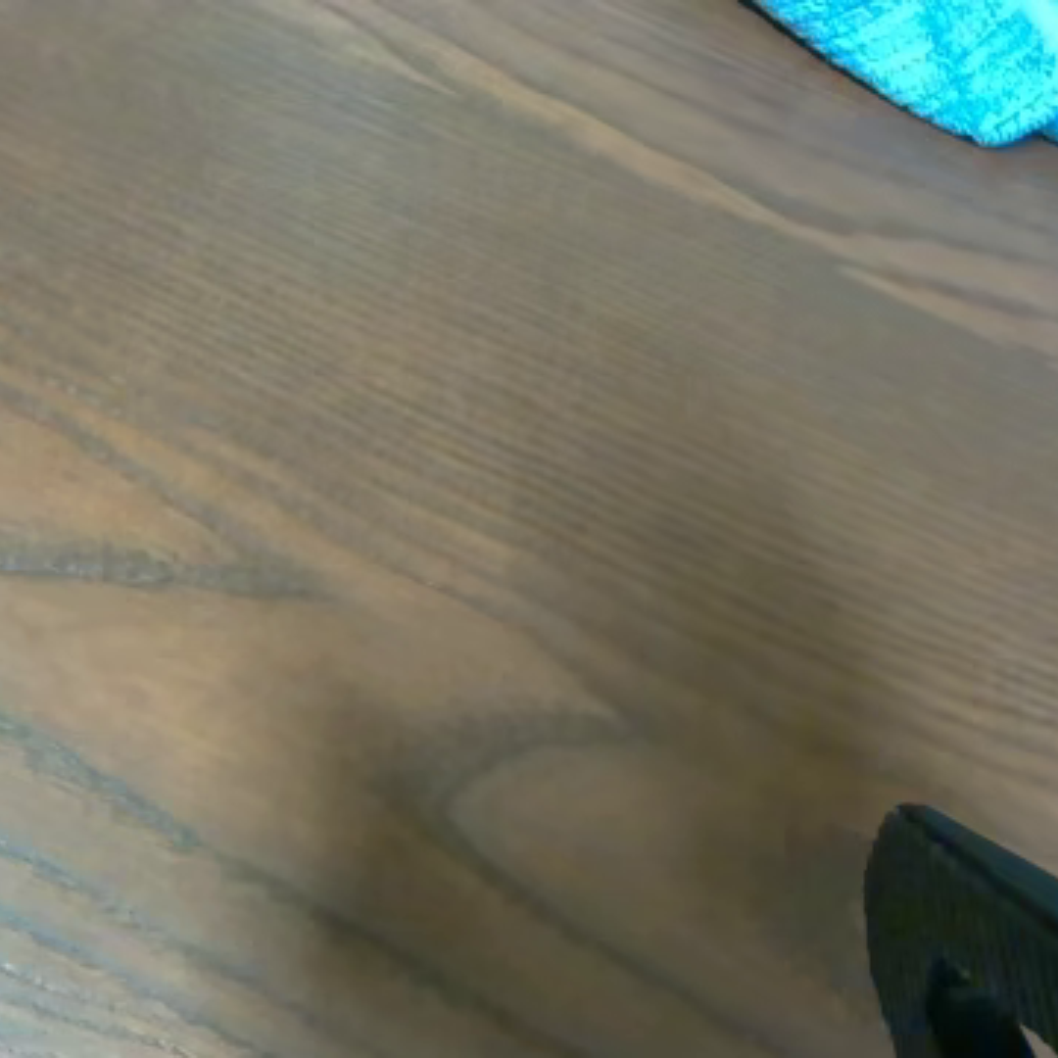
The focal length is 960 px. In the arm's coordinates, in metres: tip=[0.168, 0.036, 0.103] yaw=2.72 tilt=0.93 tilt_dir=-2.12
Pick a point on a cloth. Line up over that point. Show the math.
Cloth: at (1006, 69)
Spot straight below the gripper: (304, 956)
Gap right in the picture ≈ 0.237 m
Gap up in the picture ≈ 0.298 m
Picture right, in the arm's axes = (cos(yaw), sin(yaw)) = (cos(2.72), sin(2.72)) = (-0.912, 0.409)
Picture up, in the arm's axes = (-sin(yaw), cos(yaw)) = (-0.409, -0.912)
Move = gap right × picture right + gap up × picture up = 0.237 × (-0.912, 0.409) + 0.298 × (-0.409, -0.912) = (-0.338, -0.175) m
Target = tip + move = (0.168, 0.036) + (-0.338, -0.175) = (-0.170, -0.139) m
Distance to move = √((-0.338)² + (-0.175)²) = 0.381 m
Lined up before the move (within 0.02 m)? 0.381 ≥ 0.02, so no
